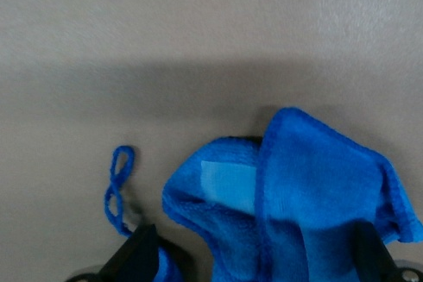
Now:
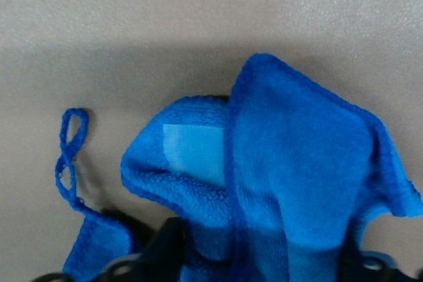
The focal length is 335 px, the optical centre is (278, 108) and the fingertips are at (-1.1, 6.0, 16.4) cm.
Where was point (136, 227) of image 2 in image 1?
[172, 249]
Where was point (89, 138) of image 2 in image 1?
[134, 171]
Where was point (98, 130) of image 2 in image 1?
[142, 164]
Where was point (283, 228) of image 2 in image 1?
[305, 253]
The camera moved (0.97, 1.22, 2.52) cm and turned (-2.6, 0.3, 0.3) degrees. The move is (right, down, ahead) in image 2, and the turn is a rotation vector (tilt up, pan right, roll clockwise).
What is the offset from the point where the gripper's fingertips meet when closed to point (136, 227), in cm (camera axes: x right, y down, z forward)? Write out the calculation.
Same point in image 1: (172, 249)
Lens distortion: small
With the camera's turn undone = (172, 249) rotated by (2.6, -0.3, -0.3) degrees = (173, 232)
Shift in x = 173 - 136 = 37 px
Pixels from centre = 173 - 278 = -105 px
Depth = (focal length × move right - pixels from centre × move ahead) / shift = (335 × 0.97 - (-105) × 2.52) / 37 = (324.95 - (-264.6)) / 37 = 589.55 / 37 = 15.9 cm
Right of the camera = (x - centre x) × depth / focal length = (136 - 278) × 15.9 / 335 = -6.7 cm
Down from the camera = (y - centre y) × depth / focal length = (227 - 108) × 15.9 / 335 = 5.6 cm
Offset = (right, down, depth) - fingertips = (-6.7, 5.6, 15.9) - (-1.1, 6.0, 16.4) = (-5.6, -0.4, -0.5) cm
Between the fingers? no
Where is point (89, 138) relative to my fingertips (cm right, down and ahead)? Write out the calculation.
Same point in image 1: (134, 171)
Lens distortion: small
With the camera's turn undone = (134, 171) rotated by (2.6, -0.3, -0.3) degrees = (133, 156)
Shift in x = 133 - 89 = 44 px
Pixels from centre = 133 - 278 = -145 px
Depth = (focal length × move right - pixels from centre × move ahead) / shift = (335 × 0.97 - (-145) × 2.52) / 44 = (324.95 - (-365.4)) / 44 = 690.35 / 44 = 15.7 cm
Right of the camera = (x - centre x) × depth / focal length = (89 - 278) × 15.7 / 335 = -8.9 cm
Down from the camera = (y - centre y) × depth / focal length = (138 - 108) × 15.7 / 335 = 1.4 cm
Offset = (right, down, depth) - fingertips = (-8.9, 1.4, 15.7) - (-1.1, 6.0, 16.4) = (-7.8, -4.6, -0.7) cm
Between the fingers? no
